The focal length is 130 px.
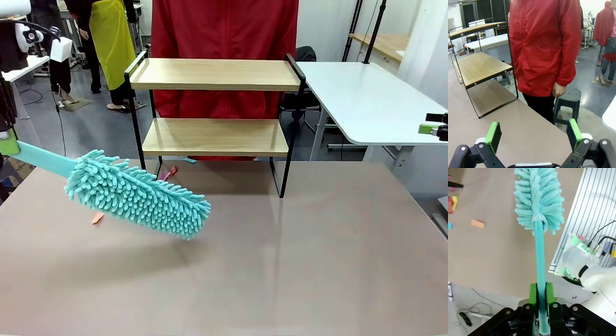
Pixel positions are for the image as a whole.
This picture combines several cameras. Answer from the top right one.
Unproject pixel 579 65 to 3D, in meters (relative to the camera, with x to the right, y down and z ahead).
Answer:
(1.149, -0.440, 2.889)

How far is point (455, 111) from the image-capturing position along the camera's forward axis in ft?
1.71

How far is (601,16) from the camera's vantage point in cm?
168.6

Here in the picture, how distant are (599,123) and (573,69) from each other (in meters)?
1.14

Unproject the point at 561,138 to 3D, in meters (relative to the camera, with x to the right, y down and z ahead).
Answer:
(0.101, 0.181, 0.389)

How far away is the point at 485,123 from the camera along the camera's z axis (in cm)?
46.1

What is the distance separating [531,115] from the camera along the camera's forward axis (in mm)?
493

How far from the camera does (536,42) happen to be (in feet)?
1.98

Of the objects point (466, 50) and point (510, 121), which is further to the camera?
point (466, 50)

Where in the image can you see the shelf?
(481, 67)

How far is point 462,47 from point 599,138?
20.372 ft

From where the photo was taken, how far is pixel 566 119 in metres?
1.47

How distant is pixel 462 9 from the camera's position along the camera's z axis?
4426 mm

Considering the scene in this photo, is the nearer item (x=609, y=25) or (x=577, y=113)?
(x=577, y=113)

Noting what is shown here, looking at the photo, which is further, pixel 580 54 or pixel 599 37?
pixel 580 54

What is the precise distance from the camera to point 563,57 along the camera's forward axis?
588 mm

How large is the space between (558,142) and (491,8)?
6994mm

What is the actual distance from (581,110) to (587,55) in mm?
2439
